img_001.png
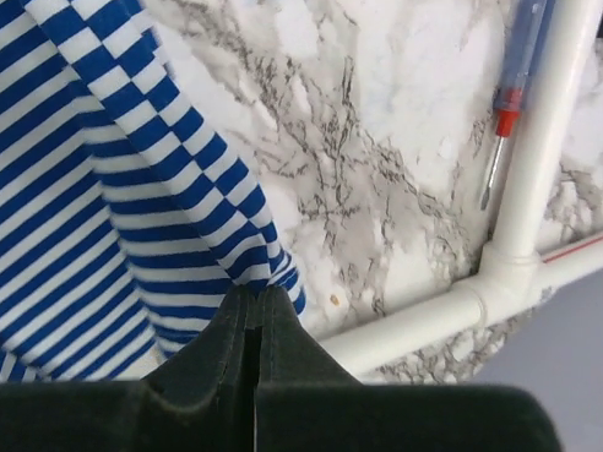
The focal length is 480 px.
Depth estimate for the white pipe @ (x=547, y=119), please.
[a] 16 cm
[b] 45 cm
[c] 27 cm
c
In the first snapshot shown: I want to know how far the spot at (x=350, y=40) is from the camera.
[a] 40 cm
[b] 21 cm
b
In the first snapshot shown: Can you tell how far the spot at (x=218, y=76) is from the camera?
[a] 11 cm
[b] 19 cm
b
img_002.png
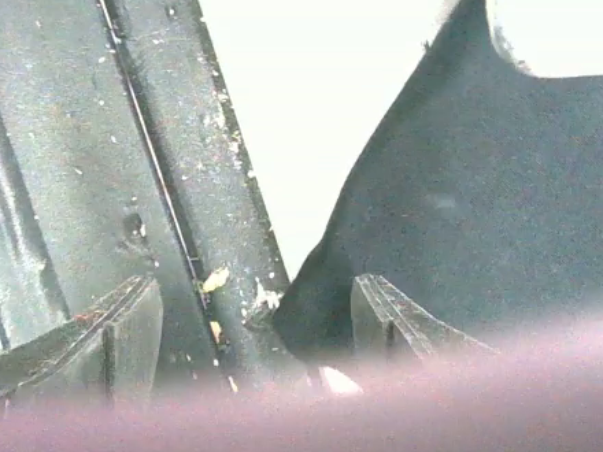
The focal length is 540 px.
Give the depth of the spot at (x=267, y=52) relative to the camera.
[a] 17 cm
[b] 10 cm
a
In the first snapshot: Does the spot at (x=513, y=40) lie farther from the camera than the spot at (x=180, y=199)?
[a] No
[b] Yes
b
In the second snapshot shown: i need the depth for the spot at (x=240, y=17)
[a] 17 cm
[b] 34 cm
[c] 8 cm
a
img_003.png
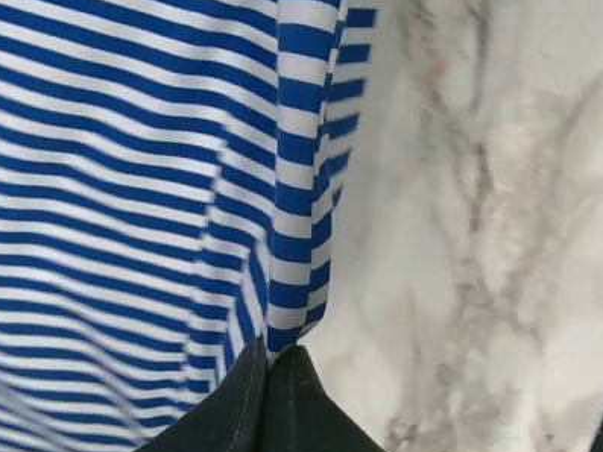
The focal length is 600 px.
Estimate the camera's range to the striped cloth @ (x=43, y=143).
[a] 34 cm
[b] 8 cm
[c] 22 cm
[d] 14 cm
c
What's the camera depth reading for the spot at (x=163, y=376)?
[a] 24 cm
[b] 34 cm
a
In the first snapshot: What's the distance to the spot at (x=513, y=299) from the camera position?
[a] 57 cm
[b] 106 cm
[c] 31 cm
c
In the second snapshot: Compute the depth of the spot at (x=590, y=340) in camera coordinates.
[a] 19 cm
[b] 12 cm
a
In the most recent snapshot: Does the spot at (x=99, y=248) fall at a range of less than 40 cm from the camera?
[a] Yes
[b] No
a
